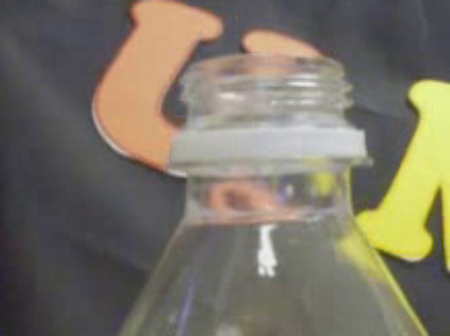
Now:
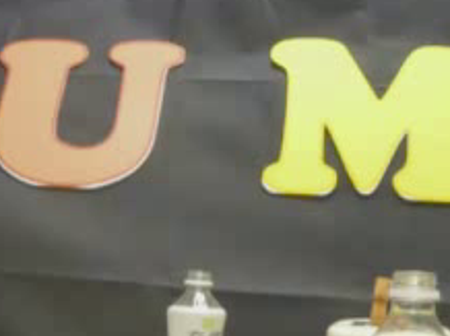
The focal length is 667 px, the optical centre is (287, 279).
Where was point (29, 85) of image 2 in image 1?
[151, 47]
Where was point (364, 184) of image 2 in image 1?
out of view
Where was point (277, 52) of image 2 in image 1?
[418, 91]
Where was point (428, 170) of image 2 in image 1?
out of view
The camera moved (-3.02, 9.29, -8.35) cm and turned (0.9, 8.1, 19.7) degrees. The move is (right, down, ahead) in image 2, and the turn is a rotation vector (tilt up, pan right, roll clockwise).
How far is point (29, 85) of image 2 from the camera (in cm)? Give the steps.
Match in image 1: (151, 47)
Lens distortion: too large to triangulate
Estimated depth ≈ 98.4 cm
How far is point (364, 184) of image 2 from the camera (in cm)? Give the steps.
Match in image 1: out of view, so can't triangulate
Estimated depth ≈ 94.9 cm
